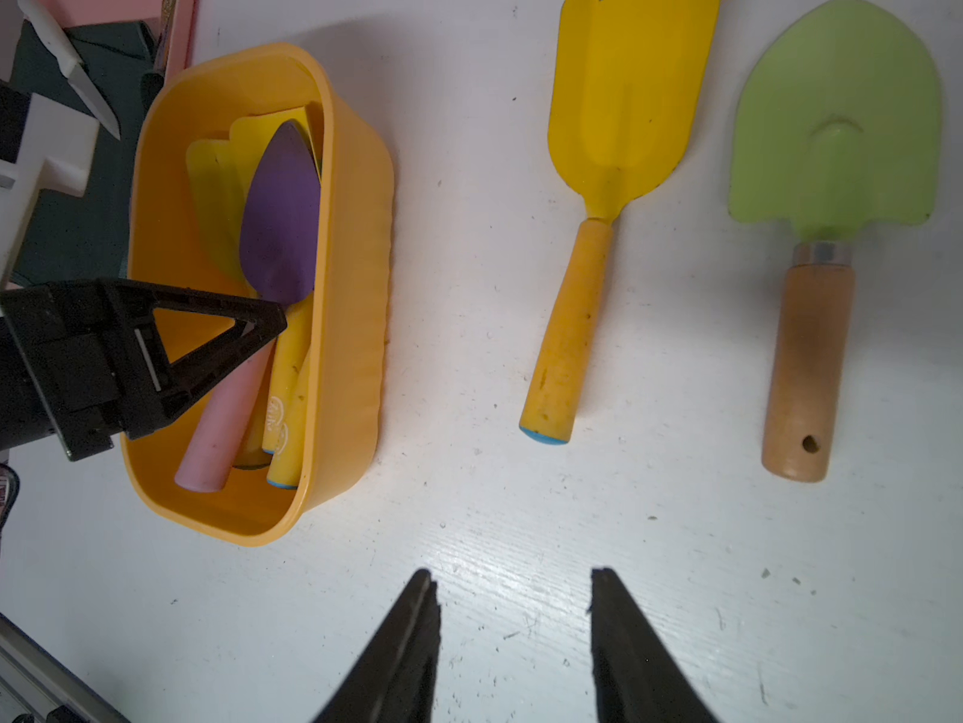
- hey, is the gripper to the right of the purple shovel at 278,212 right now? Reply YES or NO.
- YES
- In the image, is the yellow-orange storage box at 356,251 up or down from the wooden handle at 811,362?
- up
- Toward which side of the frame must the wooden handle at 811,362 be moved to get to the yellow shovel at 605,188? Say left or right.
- left
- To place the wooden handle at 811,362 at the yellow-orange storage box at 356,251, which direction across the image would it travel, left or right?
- left
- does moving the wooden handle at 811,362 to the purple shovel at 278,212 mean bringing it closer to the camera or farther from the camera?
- farther
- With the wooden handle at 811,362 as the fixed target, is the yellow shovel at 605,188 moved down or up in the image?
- down
